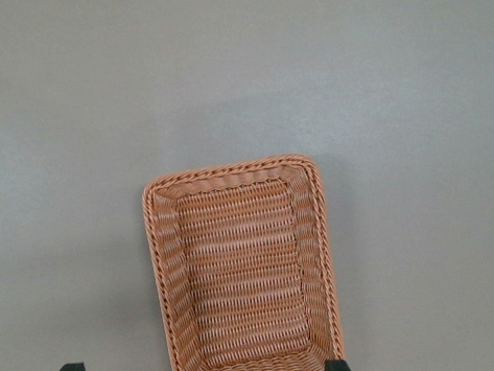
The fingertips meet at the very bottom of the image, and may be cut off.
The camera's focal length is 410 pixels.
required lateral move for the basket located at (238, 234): right
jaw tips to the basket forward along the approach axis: 44.4 cm
